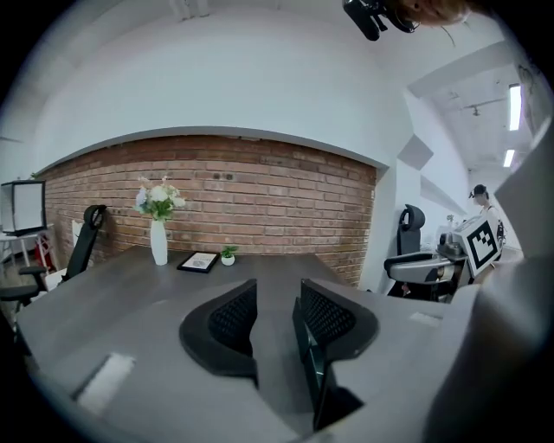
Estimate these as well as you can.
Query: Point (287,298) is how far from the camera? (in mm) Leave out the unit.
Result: 404
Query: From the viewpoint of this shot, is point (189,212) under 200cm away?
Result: yes
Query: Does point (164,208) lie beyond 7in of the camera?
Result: yes
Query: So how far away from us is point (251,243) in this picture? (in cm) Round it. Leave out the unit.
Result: 74
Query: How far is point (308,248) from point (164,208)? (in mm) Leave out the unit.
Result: 796
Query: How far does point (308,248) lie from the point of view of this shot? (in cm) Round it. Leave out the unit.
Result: 82
